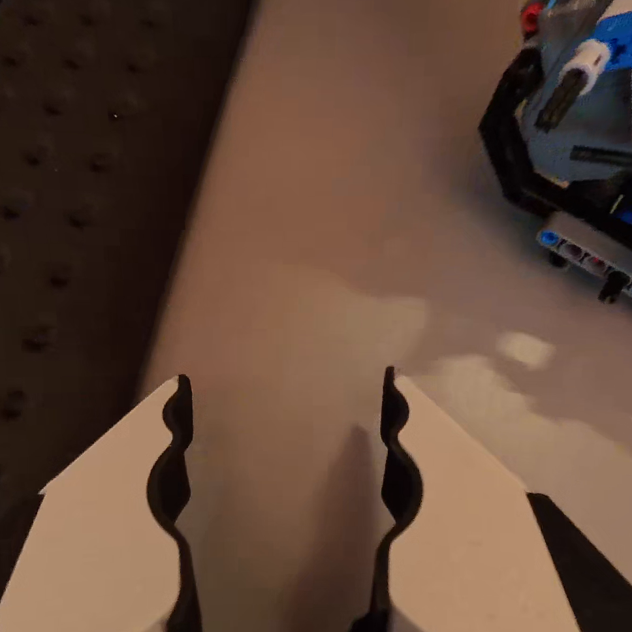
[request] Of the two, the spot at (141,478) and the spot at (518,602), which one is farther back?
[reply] The spot at (141,478)
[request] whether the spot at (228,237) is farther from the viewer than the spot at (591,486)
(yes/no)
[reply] Yes
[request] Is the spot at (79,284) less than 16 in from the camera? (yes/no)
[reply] Yes
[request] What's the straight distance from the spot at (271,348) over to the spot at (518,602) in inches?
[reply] 4.7 in
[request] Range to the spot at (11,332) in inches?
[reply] 6.0 in
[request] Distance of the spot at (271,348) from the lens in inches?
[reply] 6.9 in
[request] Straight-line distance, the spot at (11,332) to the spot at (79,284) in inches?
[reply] 1.0 in
